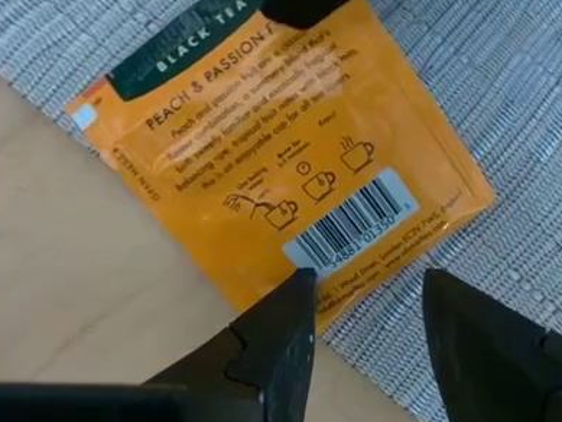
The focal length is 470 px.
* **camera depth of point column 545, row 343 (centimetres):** 6.5
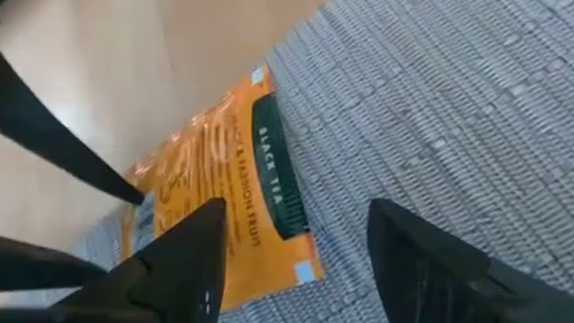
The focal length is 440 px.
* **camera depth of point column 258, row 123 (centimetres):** 13.9
